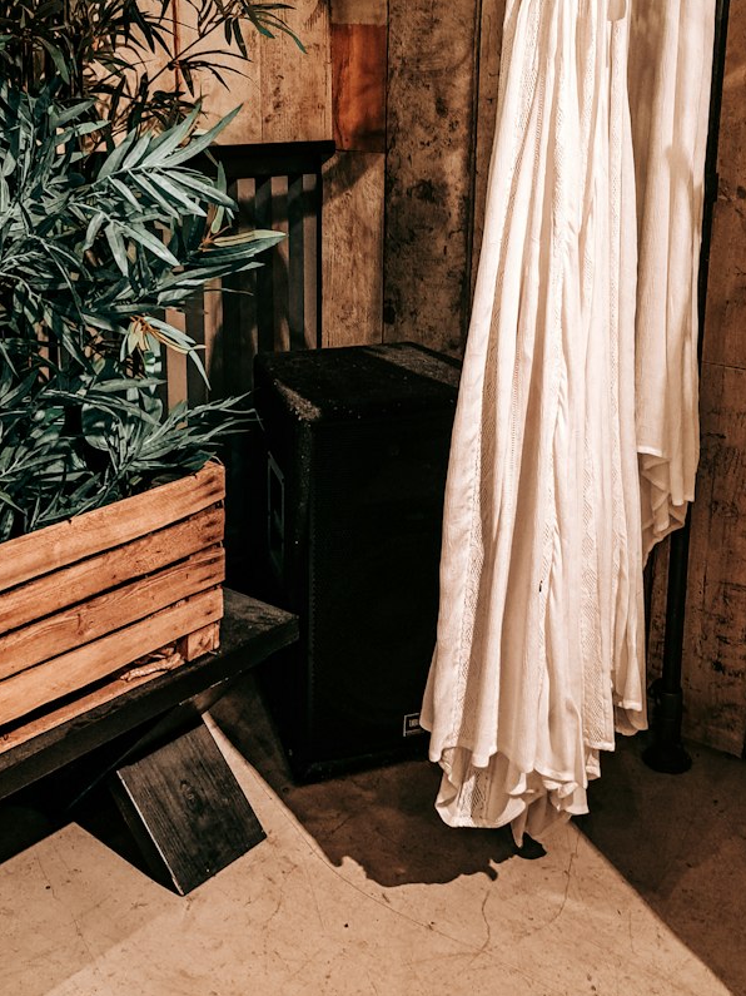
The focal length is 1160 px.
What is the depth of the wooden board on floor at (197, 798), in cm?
191.8
